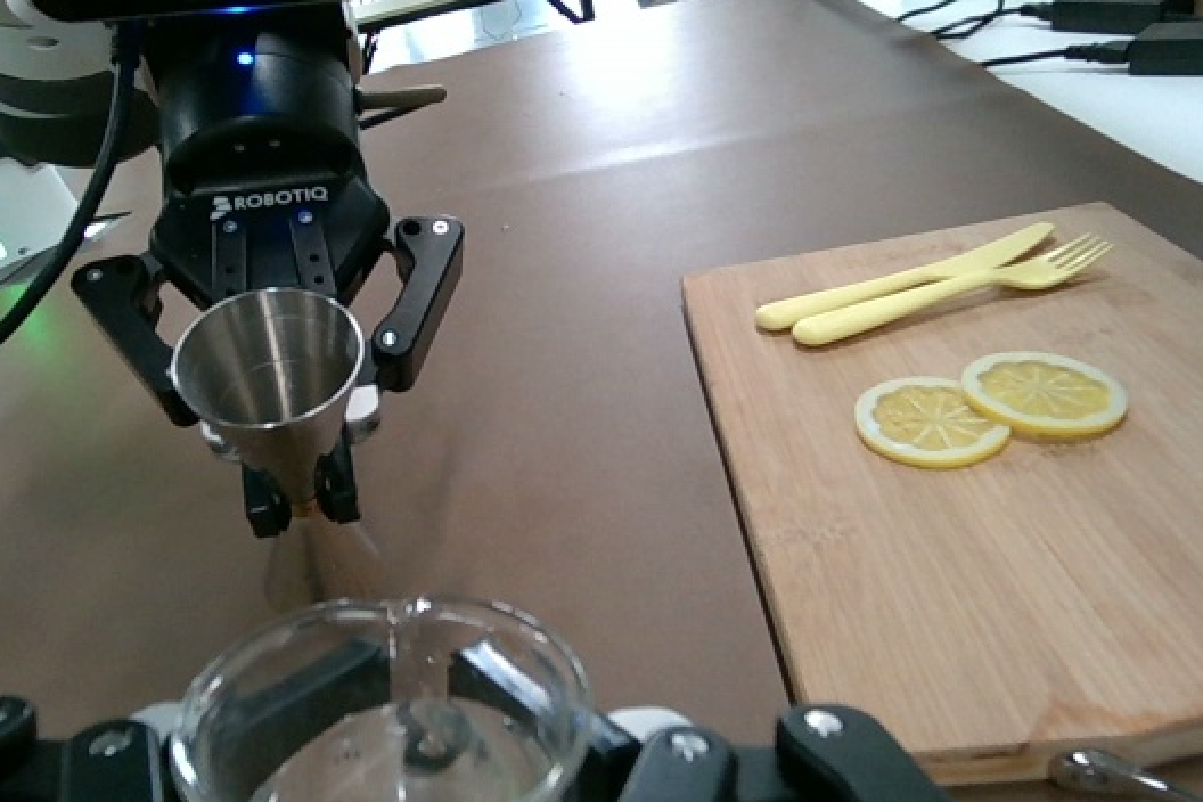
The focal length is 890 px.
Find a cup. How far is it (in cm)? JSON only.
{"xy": [342, 746], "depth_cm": 12.1}
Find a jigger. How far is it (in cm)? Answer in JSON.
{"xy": [267, 363], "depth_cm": 24.9}
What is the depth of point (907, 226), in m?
0.560
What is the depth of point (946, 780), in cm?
24.4
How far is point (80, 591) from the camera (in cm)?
42.4
